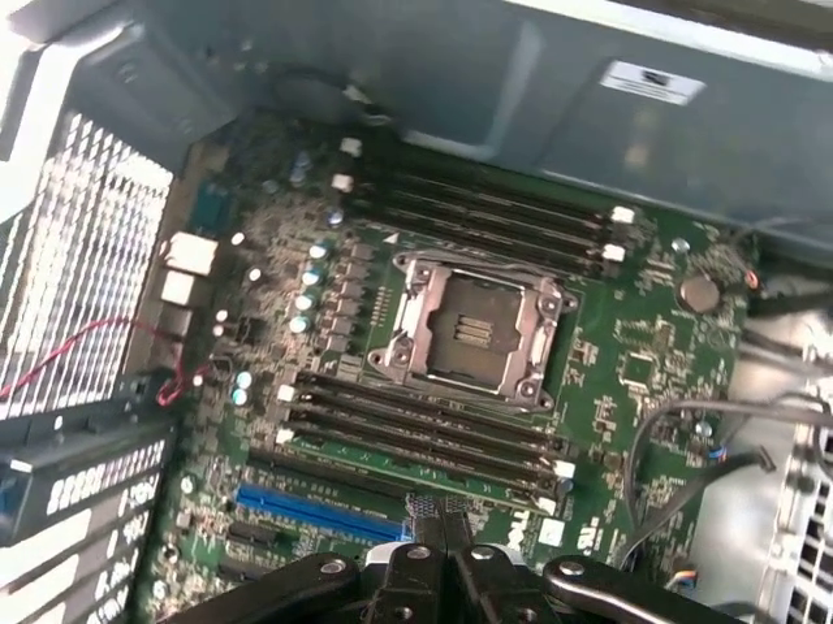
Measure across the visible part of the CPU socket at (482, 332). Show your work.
Physical span ≈ 8.4 cm
Edge pixels: (398, 313), (549, 348)
Apparent span = √((549 − 398)² + (348 − 313)²) = 155 px
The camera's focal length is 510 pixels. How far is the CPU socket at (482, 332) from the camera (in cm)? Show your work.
Depth = focal length × physical span ÷ apparent span = 510 × 8.4 ÷ 155 = 27.6 cm
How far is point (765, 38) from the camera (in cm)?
14.2
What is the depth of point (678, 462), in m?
0.278
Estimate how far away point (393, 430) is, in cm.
28.0
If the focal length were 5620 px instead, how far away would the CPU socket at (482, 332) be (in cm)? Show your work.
Depth = focal length × physical span ÷ apparent span = 5620 × 8.4 ÷ 155 = 304.6 cm
